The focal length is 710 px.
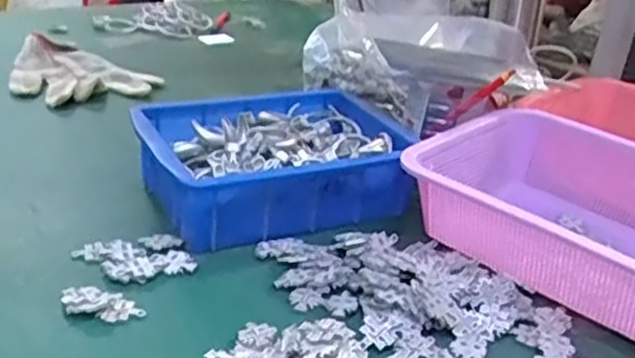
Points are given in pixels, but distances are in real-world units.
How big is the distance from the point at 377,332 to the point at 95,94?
1.689 ft

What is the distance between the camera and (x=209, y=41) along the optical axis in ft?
3.66

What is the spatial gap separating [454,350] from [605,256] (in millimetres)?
126

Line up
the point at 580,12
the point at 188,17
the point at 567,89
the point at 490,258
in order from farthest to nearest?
the point at 580,12, the point at 188,17, the point at 567,89, the point at 490,258

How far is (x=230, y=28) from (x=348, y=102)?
18.62 inches

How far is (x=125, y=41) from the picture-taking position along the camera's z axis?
1075 mm

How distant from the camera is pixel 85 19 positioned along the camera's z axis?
1.10 metres

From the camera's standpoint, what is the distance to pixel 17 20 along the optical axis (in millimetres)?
1088

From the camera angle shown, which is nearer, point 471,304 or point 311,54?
point 471,304

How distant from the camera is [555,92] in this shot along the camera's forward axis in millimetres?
800

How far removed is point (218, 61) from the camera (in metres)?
1.04

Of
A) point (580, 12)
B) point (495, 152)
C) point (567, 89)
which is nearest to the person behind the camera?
point (495, 152)

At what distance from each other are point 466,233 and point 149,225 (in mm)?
276

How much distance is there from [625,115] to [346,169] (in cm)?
43.7

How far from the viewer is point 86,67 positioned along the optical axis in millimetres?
919

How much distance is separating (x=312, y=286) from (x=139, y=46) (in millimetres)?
637

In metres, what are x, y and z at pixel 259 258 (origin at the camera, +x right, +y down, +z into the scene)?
(-0.048, 0.065, 0.587)

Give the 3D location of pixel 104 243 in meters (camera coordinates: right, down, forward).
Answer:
(-0.173, 0.052, 0.580)

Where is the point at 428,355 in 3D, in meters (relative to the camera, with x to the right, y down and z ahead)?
(0.077, 0.122, 0.489)

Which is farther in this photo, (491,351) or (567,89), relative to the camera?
(567,89)

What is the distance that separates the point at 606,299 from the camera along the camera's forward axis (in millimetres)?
526

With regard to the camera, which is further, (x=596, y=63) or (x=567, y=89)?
(x=596, y=63)

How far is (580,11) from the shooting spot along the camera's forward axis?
1.91 m
